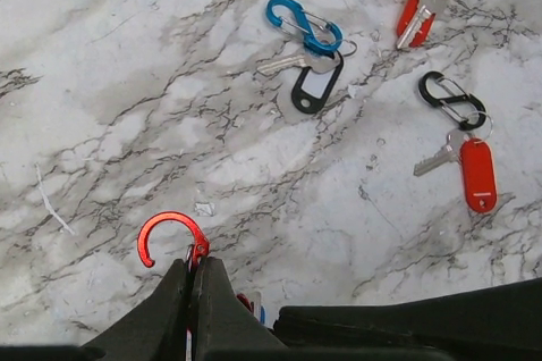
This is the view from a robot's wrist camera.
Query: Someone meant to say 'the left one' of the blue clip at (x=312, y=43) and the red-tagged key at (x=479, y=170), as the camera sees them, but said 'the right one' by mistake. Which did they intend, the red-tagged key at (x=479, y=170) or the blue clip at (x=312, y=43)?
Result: the blue clip
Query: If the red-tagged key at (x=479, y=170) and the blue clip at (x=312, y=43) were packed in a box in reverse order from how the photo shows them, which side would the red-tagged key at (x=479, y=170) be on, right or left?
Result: left
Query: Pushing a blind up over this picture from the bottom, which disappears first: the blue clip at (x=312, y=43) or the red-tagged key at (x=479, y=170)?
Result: the red-tagged key
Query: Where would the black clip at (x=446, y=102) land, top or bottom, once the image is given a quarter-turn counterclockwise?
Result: top
